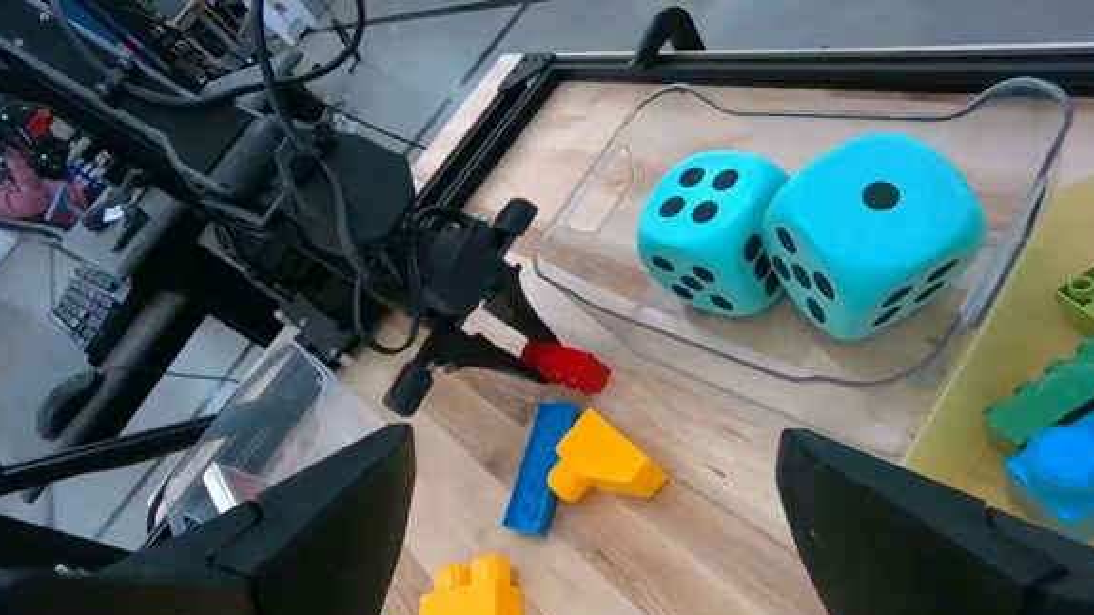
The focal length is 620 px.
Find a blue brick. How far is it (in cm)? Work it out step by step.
Position in the image: (533, 501)
Edges: (523, 531), (562, 402)
Apparent span = √((562 − 523)² + (531 − 402)²) = 135 px
Real span ≈ 9.8 cm
Depth = focal length × real span ÷ apparent span = 620 × 9.8 ÷ 135 = 45.0 cm
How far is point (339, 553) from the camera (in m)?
0.08
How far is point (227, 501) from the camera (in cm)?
54.5
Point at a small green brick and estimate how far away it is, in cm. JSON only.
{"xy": [1054, 398], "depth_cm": 26.8}
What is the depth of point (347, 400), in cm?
65.0
